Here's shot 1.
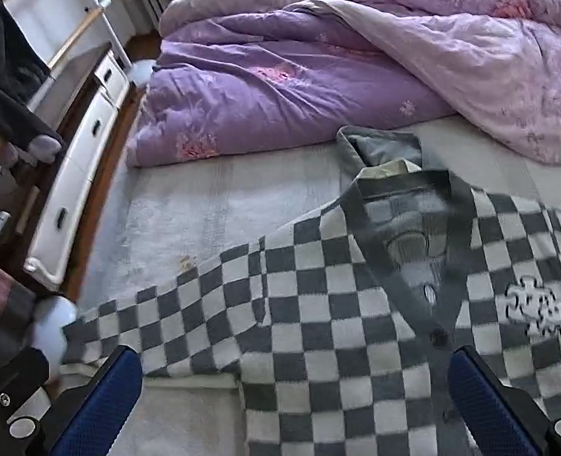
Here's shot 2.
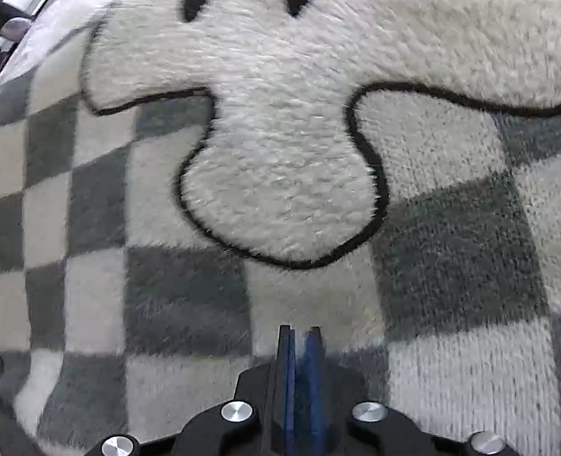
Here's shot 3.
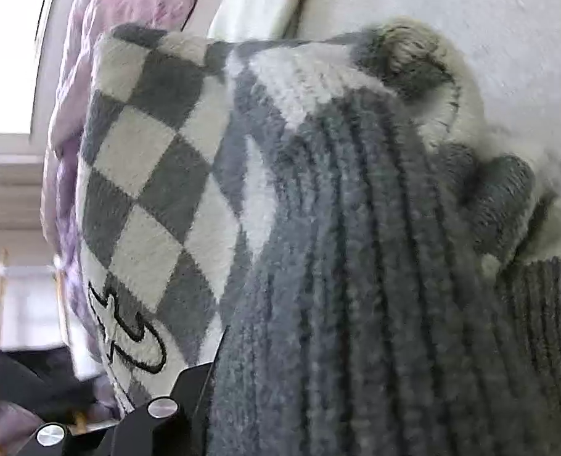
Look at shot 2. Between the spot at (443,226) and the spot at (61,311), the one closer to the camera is the spot at (443,226).
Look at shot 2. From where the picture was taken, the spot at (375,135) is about 117 millimeters away.
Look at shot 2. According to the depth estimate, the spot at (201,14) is 154 millimeters from the camera.
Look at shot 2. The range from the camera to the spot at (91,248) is 151 millimeters.
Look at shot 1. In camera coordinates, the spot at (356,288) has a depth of 582 millimeters.
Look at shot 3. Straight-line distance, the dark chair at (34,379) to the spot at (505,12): 2094 millimeters.
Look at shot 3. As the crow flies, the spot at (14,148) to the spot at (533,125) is 3430 millimeters.
